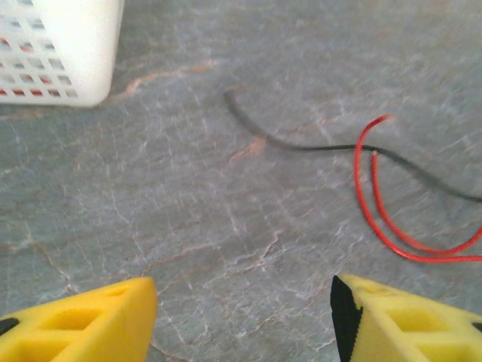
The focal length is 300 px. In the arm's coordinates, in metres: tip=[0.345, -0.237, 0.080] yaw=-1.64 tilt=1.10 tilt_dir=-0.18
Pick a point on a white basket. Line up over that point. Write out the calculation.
White basket: pixel (59, 43)
Where the gripper would land: (216, 331)
Gap right in the image ≈ -0.096 m
Gap up in the image ≈ 0.123 m
Image right, in the arm's axes = (cos(yaw), sin(yaw)) = (cos(-1.64), sin(-1.64)) = (-0.069, -0.998)
Image up, in the arm's axes = (-sin(yaw), cos(yaw)) = (0.998, -0.069)
Move = gap right × image right + gap up × image up = -0.096 × (-0.069, -0.998) + 0.123 × (0.998, -0.069) = (0.129, 0.087) m
Goal = tip + move = (0.345, -0.237) + (0.129, 0.087) = (0.474, -0.150) m
Distance to move = √(0.129² + 0.087²) = 0.156 m
Lined up before moving (within 0.02 m)? 0.156 ≥ 0.02, so no
